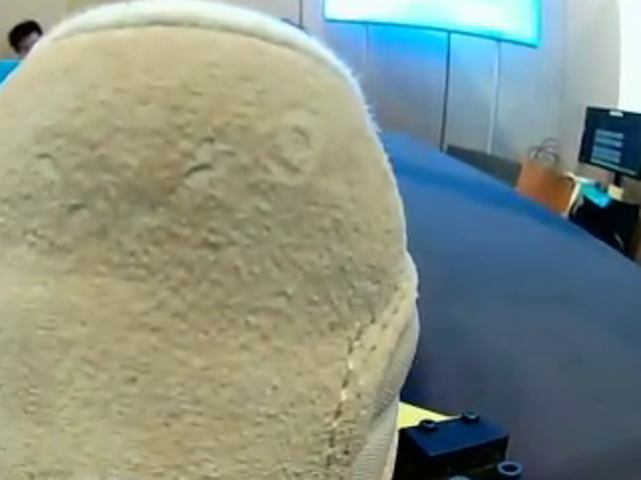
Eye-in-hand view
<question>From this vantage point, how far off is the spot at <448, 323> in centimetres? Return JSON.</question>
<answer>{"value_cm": 22.6}</answer>
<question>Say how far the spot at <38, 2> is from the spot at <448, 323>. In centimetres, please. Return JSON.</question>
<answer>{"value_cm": 285.5}</answer>
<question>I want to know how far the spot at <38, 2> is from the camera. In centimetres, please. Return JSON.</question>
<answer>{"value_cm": 188.3}</answer>
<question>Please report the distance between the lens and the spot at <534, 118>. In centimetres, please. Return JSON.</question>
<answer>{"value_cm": 188.5}</answer>
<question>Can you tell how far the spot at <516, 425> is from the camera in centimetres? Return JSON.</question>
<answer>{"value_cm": 15.4}</answer>
